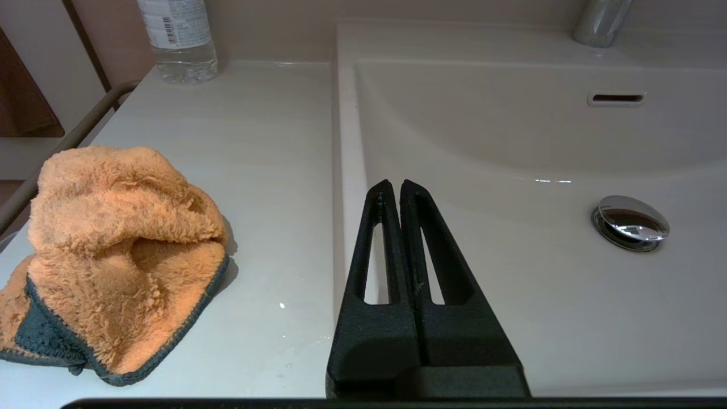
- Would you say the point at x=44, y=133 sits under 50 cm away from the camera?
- No
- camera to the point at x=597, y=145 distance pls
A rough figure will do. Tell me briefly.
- Depth: 43 cm.
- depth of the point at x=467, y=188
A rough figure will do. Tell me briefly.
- About 39 cm.
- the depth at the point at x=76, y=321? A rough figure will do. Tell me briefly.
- It's 17 cm away.
